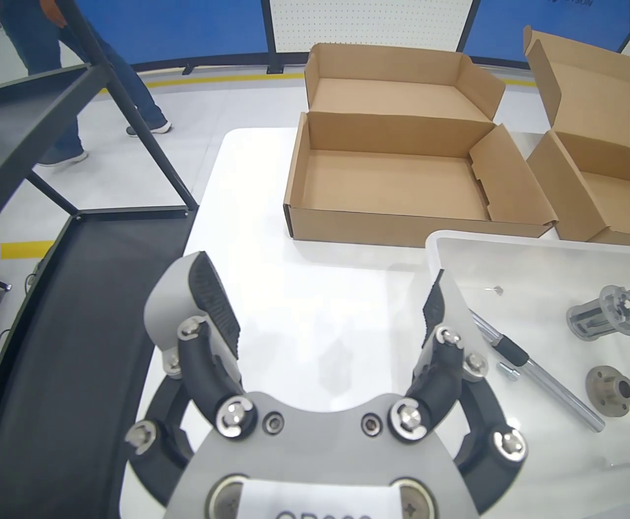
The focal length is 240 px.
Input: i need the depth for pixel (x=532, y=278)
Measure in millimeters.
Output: 289 mm
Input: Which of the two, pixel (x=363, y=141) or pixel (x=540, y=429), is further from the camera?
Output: pixel (x=363, y=141)
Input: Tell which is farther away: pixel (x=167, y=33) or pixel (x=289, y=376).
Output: pixel (x=167, y=33)
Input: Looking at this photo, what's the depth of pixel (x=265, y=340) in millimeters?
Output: 264 mm
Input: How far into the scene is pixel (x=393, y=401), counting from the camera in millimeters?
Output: 63 mm
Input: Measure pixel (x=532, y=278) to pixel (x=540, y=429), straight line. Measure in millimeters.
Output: 176 mm
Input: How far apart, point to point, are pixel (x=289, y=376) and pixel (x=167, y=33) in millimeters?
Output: 2692 mm
